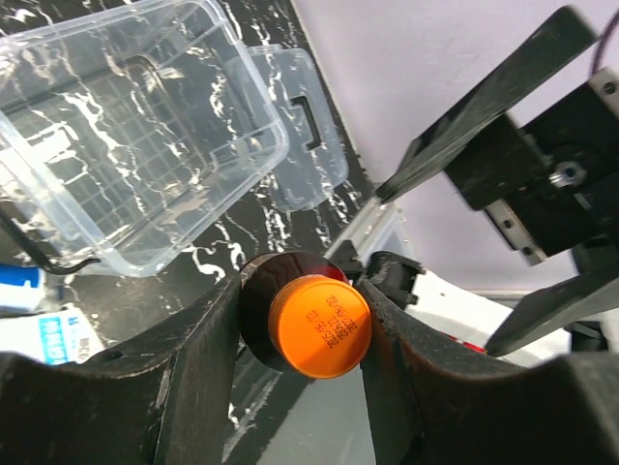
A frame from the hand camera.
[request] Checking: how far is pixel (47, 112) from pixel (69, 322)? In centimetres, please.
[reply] 18.5 cm
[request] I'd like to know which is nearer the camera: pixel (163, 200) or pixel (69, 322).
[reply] pixel (69, 322)
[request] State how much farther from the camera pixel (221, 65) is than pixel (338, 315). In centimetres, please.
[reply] 25.8 cm
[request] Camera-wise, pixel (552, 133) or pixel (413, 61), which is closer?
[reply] pixel (552, 133)
